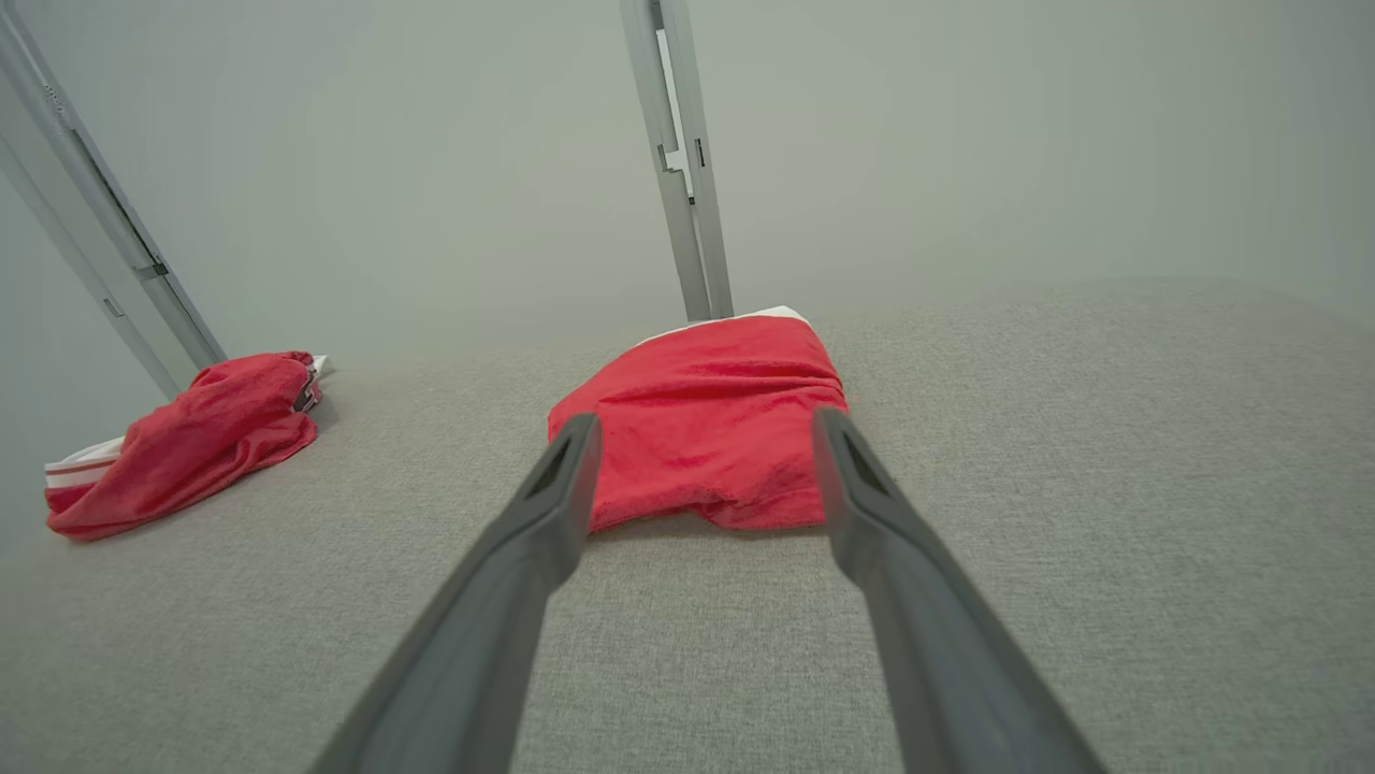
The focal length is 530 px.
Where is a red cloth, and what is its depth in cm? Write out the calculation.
Position in the image: (227, 431)
Opposite edges: (162, 406), (206, 497)
Size in pixels = sqrt((206 - 162)^2 + (497 - 406)^2) = 101 px
Actual size: about 7.4 cm
Distance from the camera = focal length * actual size / size in pixels = 530 * 7.4 / 101 = 38.8 cm
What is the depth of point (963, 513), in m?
0.246
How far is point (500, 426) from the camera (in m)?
0.389
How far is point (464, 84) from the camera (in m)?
0.728
